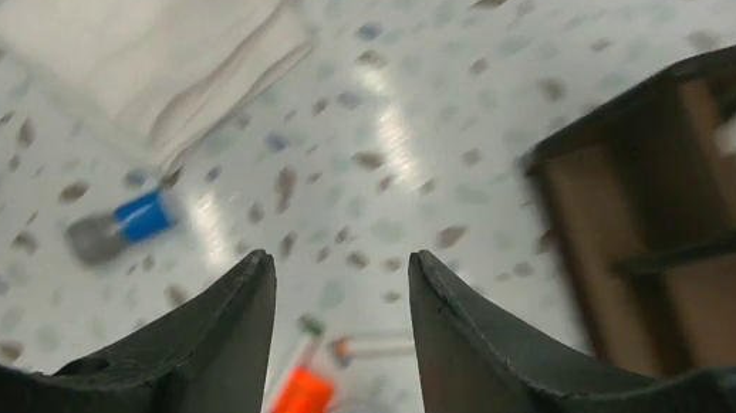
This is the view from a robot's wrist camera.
Q: Along the approach direction, how far must the gripper still advance to reach the white cloth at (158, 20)?
(A) 10.2 in (B) 21.1 in
A: A
Q: To get my fingers lined up with the white cloth, which way and how far do I move sideways?
(A) right 5.1 in (B) left 5.1 in
A: B
